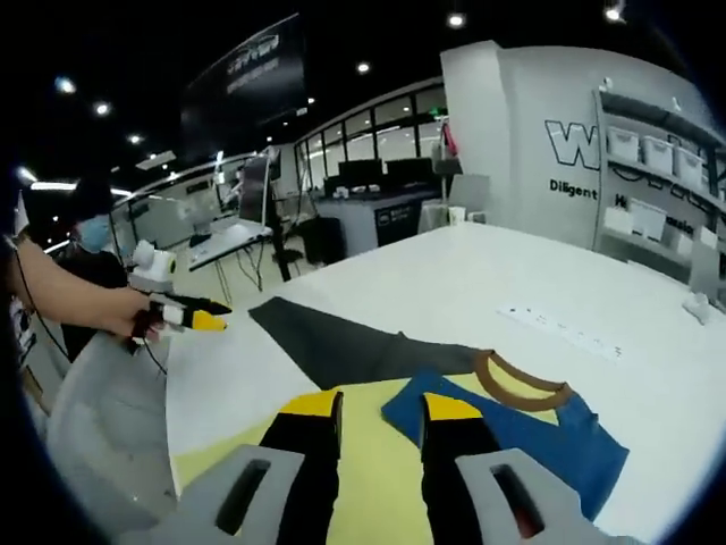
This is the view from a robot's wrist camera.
Operator: 20 inches — is the brown collar at pixel (522, 383) closer than that to the camera?
Robot: Yes
Operator: 11 inches — is the yellow cloth at pixel (379, 478) closer than that to the camera?
Robot: Yes
Operator: 5.5 inches — is the white power strip at pixel (562, 329) closer than that to the camera?
Robot: No
Operator: 300 inches — is the spot at (412, 133) closer than that to the camera?
Robot: Yes
Operator: 200 inches — is the spot at (337, 229) closer than that to the camera?
Robot: Yes
Operator: 47 inches — is the spot at (555, 147) closer than that to the camera?
Robot: No
